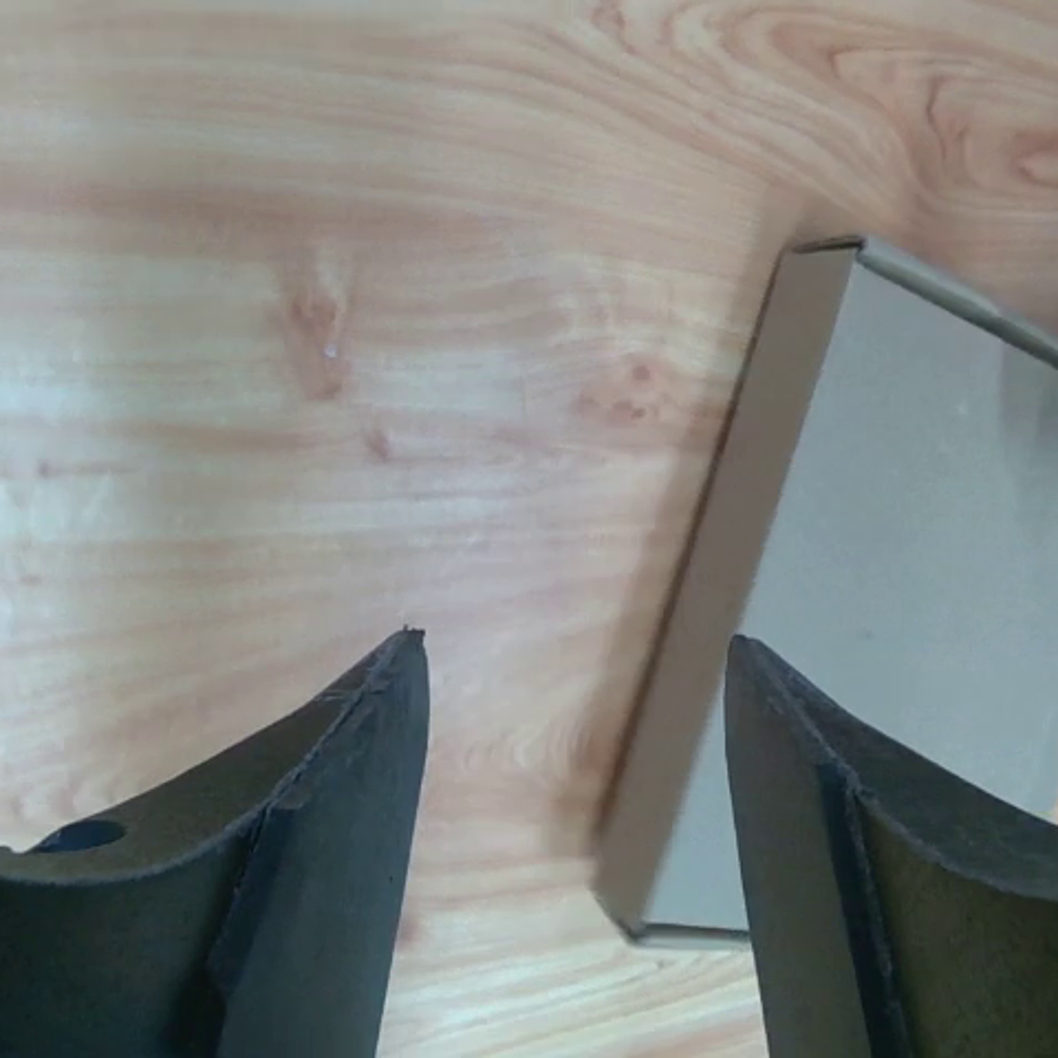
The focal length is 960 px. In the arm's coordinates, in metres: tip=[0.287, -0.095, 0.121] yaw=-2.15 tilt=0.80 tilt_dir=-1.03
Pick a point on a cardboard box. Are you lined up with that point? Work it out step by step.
Cardboard box: pixel (913, 541)
Where the gripper would land if lowered vertically: (395, 526)
Offset right in the image ≈ 0.143 m
Offset up in the image ≈ -0.007 m
Image right, in the arm's axes = (cos(yaw), sin(yaw)) = (cos(-2.15), sin(-2.15)) = (-0.547, -0.837)
Image up, in the arm's axes = (-sin(yaw), cos(yaw)) = (0.837, -0.547)
Move = offset right * image right + offset up * image up = 0.143 * (-0.547, -0.837) + (-0.007) * (0.837, -0.547) = (-0.084, -0.116) m
New position = tip + move = (0.287, -0.095) + (-0.084, -0.116) = (0.203, -0.211) m
Distance to move = sqrt((-0.084)^2 + (-0.116)^2) = 0.143 m
Lined up (within 0.02 m)? 0.143 >= 0.02, so no
